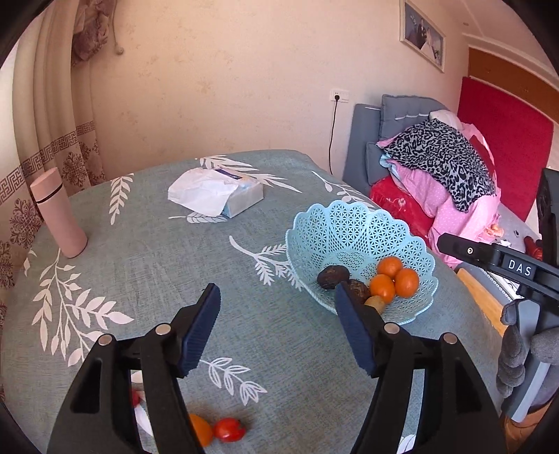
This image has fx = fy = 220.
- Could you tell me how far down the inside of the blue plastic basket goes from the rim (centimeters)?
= 5.0
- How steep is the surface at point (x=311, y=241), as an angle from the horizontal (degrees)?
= 41
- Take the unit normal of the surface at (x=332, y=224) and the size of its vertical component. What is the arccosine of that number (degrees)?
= 47
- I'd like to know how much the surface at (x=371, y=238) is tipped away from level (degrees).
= 41
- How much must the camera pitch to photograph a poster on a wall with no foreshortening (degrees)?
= 39
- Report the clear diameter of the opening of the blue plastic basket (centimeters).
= 20.3
